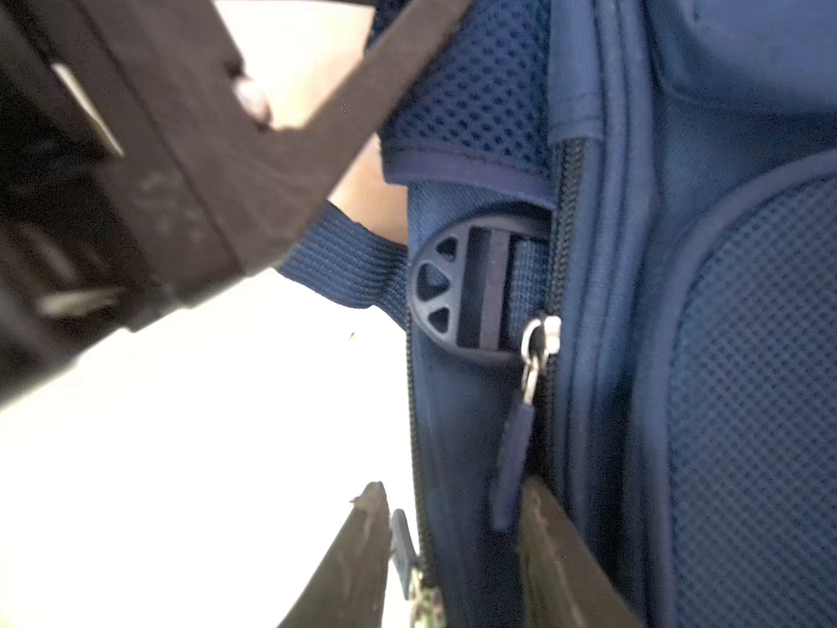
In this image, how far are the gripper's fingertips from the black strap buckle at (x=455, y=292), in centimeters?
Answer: 5.0
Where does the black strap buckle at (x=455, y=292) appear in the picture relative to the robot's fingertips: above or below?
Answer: above
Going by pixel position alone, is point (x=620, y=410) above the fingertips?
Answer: yes
